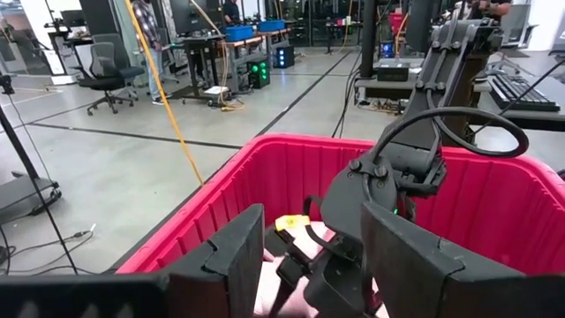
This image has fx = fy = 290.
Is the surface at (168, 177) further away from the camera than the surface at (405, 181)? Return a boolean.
True
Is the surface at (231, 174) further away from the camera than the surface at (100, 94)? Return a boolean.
False
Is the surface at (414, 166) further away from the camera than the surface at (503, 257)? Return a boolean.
False
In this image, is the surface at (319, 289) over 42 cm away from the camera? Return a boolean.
False
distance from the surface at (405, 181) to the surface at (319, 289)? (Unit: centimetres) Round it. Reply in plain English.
It's about 13 cm.
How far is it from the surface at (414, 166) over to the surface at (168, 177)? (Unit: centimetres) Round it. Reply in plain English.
Approximately 255 cm.
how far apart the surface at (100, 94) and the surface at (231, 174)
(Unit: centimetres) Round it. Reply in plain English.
That's roughly 574 cm.
